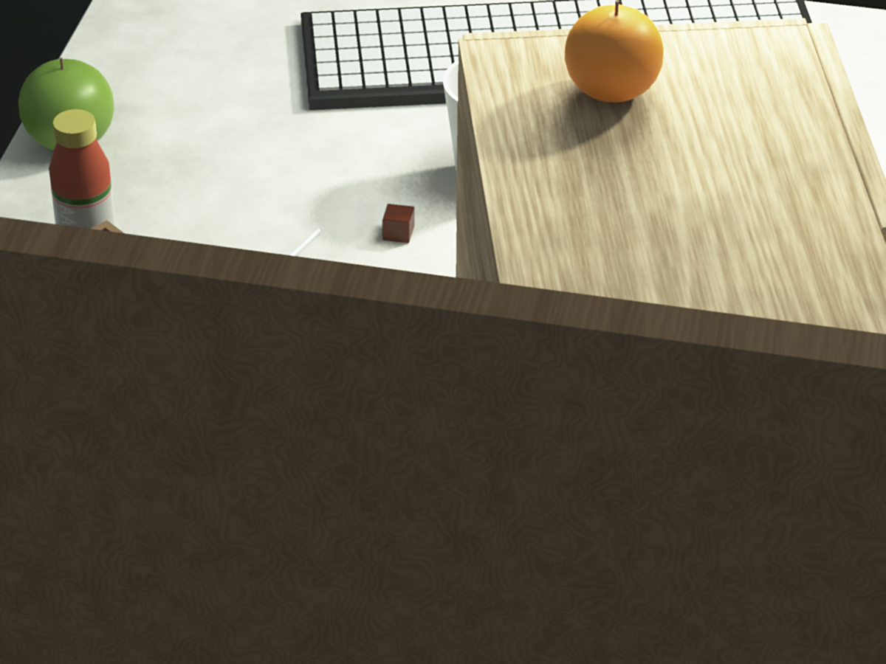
1. Give the depth of the block at x=398, y=223 relative to the camera. Reply in plain English.
Along the camera's viewing axis, the block at x=398, y=223 is 1.90 metres out.
2. Give the depth of the bottle at x=80, y=173 relative to the camera. Reply in plain English.
Along the camera's viewing axis, the bottle at x=80, y=173 is 1.81 metres out.
3. Give the depth of point x=387, y=223 relative to the camera. Reply in plain English.
Along the camera's viewing axis, point x=387, y=223 is 1.90 metres out.
4. Give the depth of point x=489, y=215 relative to the camera. Reply in plain English.
Along the camera's viewing axis, point x=489, y=215 is 1.49 metres out.
5. Give the depth of point x=641, y=224 relative to the camera. Reply in plain English.
Along the camera's viewing axis, point x=641, y=224 is 1.48 metres out.
6. Give the depth of point x=834, y=122 relative to the camera. Reply in plain English.
Along the camera's viewing axis, point x=834, y=122 is 1.57 metres out.
